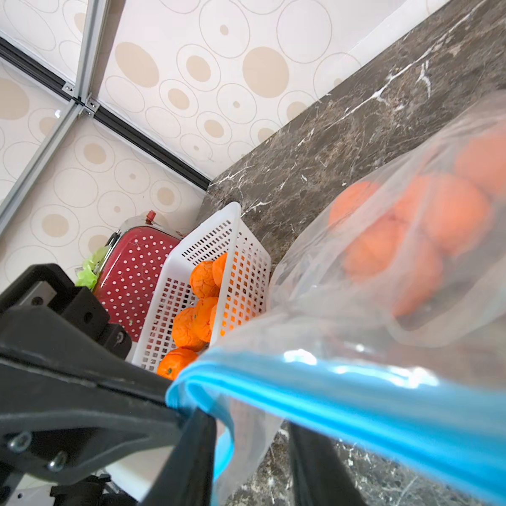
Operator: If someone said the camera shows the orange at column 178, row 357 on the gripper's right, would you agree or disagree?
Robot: disagree
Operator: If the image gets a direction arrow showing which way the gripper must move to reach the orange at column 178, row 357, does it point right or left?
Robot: left
